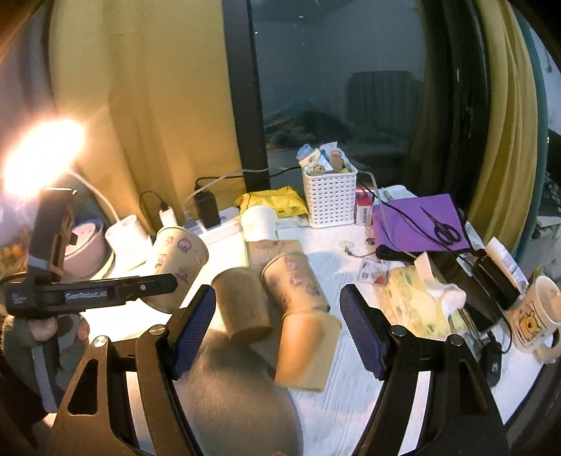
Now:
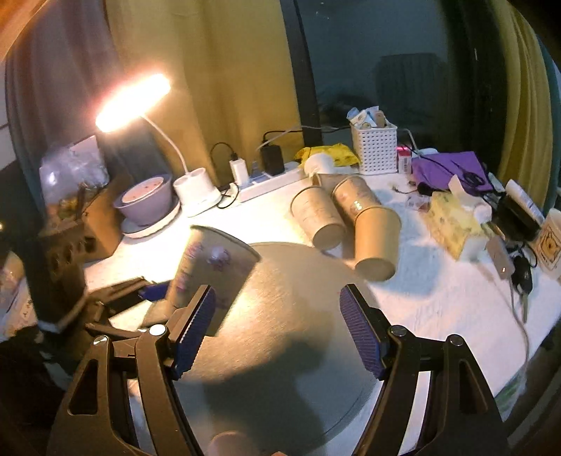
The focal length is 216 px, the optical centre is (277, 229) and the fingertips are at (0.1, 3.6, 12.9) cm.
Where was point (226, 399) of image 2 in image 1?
out of view
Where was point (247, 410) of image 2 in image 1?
out of view
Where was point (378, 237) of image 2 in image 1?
[306, 353]
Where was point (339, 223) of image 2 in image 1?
[261, 325]
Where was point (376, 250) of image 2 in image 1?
[301, 371]
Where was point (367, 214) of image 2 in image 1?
[296, 320]
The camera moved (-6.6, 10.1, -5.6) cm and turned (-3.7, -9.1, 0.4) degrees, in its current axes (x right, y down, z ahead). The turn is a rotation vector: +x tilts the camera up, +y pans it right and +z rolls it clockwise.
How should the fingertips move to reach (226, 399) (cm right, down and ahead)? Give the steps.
Same point in image 1: out of view, so can't triangulate
Depth by eye ≈ 16.7 cm
Right of the camera ≈ -5.3 cm
Down from the camera ≈ 17.4 cm
Offset = (right, down, depth) − fingertips = (-5.3, 17.4, 16.7) − (0.1, 3.6, 12.9) = (-5.4, 13.8, 3.8) cm
If I closed now, would that point be between the fingertips? no
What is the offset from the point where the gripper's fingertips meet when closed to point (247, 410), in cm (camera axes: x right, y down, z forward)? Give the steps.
Same point in image 1: out of view, so can't triangulate
Depth by eye ≈ 15.6 cm
Right of the camera ≈ -3.0 cm
Down from the camera ≈ 17.7 cm
Offset = (right, down, depth) − fingertips = (-3.0, 17.7, 15.6) − (0.1, 3.6, 12.9) = (-3.1, 14.1, 2.7) cm
If I closed now, would that point be between the fingertips? no
